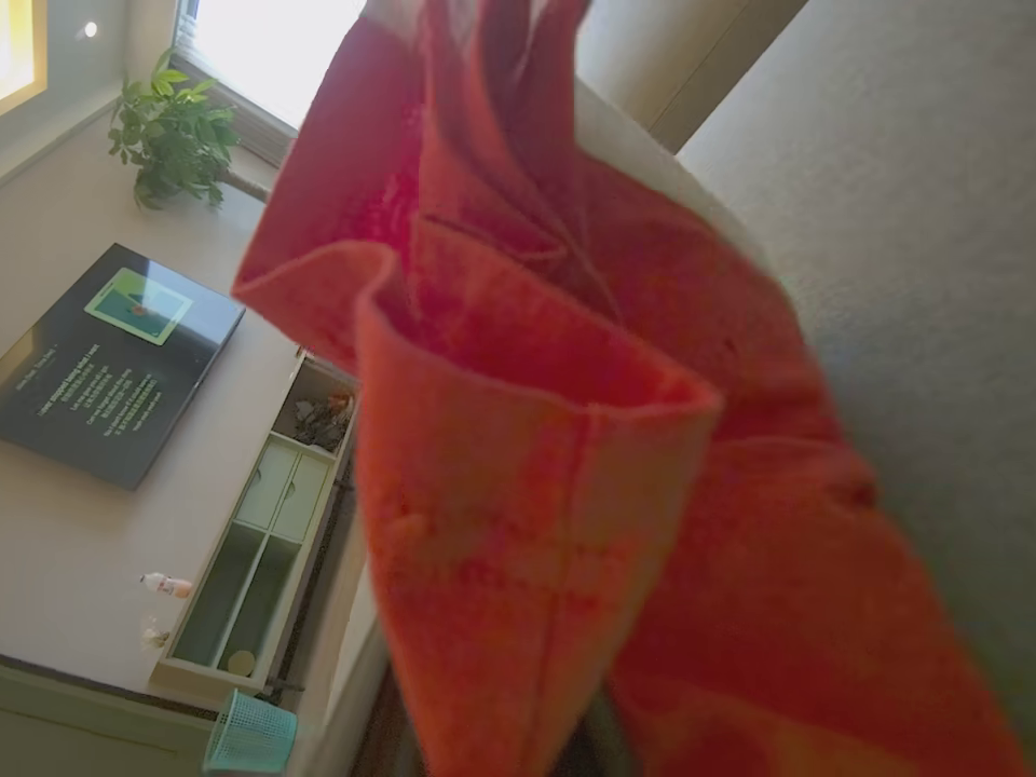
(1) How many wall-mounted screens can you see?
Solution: One screen
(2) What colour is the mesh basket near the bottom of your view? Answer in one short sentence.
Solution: The mesh basket is light blue-green.
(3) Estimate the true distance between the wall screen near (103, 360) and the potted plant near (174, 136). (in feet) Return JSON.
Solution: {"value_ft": 4.7}
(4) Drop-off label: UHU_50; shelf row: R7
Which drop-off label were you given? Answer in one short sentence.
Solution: The drop-off label is UHU_50.
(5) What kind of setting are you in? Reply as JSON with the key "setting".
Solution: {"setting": "indoor room, like a living room"}
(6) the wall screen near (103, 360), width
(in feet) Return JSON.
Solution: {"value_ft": 2.5}
